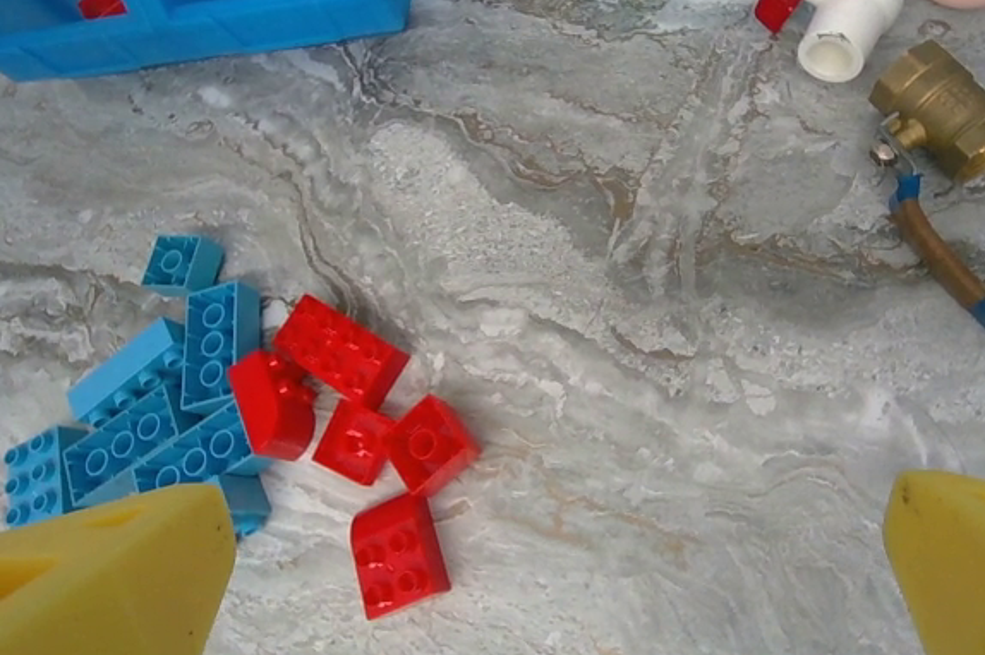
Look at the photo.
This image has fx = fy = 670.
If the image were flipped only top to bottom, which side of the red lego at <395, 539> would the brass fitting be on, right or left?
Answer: right
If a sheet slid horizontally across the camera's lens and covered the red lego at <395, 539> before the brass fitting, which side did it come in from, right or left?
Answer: left
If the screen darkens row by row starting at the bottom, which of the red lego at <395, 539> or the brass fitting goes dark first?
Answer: the red lego
